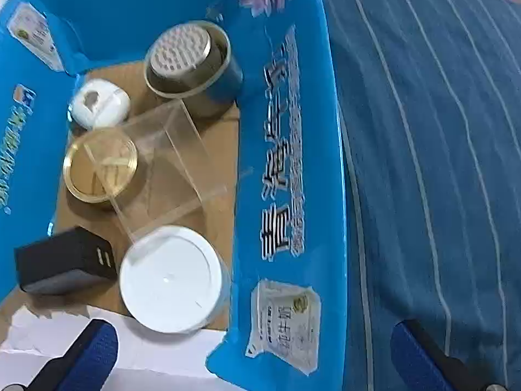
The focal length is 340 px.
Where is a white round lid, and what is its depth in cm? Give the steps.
Location: (172, 284)
Edge pixels: (144, 237), (200, 327)
Span in the image = sqrt((200 - 144)^2 + (327 - 237)^2) = 106 px
Actual span ≈ 6.6 cm
Distance = focal length * actual span / span in the image = 340 * 6.6 / 106 = 21.2 cm
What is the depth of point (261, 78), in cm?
23.8
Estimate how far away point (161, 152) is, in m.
0.26
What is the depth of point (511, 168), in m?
0.25
